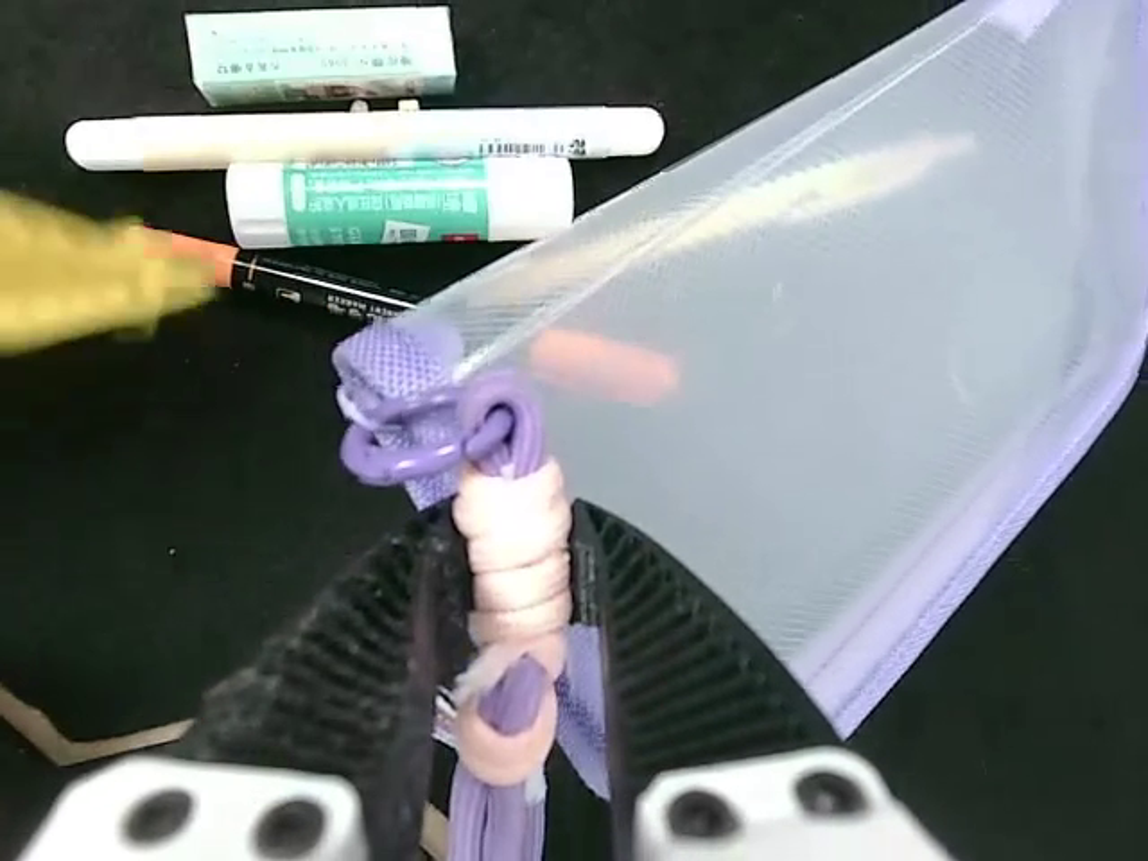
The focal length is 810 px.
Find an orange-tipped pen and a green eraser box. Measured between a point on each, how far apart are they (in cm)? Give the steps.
Orange-tipped pen: at (305, 280), depth ≈ 20.3 cm
Green eraser box: at (320, 52), depth ≈ 19.5 cm
Difference in the image plane ≈ 5.3 cm
Depth difference = 20.3 - 19.5 = 0.8 cm
Distance = sqrt(difference in the image plane^2 + depth difference^2) = sqrt(5.3^2 + 0.8^2) = 5.4 cm
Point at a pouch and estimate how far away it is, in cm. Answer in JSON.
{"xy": [860, 305], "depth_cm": 21.2}
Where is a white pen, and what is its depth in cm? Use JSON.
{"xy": [361, 137], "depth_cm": 20.1}
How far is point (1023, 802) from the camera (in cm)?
26.4
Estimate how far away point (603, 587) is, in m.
0.106
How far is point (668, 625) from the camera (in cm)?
9.7
